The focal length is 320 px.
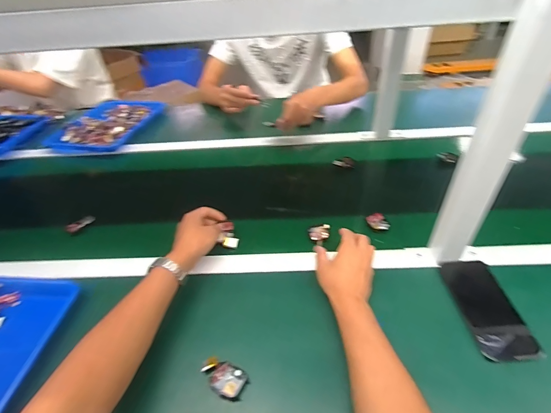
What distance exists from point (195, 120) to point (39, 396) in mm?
888

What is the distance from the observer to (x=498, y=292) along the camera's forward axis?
18.87 inches

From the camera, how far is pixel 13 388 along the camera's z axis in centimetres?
40.2

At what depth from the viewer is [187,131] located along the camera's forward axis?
3.468 ft

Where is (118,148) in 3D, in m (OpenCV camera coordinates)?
(-0.451, -0.168, 0.908)

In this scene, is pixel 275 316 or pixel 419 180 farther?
pixel 419 180

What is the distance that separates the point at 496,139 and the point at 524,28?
120 mm

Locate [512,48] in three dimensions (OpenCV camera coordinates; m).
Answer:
(0.253, -0.169, 0.337)

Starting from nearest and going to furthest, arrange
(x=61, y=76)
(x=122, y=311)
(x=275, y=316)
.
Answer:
1. (x=122, y=311)
2. (x=275, y=316)
3. (x=61, y=76)

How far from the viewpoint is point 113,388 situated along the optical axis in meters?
0.36

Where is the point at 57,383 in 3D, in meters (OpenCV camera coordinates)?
(-0.222, 0.180, 0.322)

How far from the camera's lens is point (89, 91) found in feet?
4.17

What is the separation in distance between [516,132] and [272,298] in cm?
39.5

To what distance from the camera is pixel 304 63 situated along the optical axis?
3.549 feet

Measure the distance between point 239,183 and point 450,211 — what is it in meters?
0.65

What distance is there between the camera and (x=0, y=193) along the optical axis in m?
1.09

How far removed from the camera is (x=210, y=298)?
49.5cm

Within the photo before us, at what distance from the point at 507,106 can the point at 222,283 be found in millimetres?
454

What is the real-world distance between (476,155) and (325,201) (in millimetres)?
596

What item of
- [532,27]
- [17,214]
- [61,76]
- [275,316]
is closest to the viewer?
[532,27]

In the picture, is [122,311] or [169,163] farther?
[169,163]

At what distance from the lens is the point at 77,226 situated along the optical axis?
25.56 inches

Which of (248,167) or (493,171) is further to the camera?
(248,167)
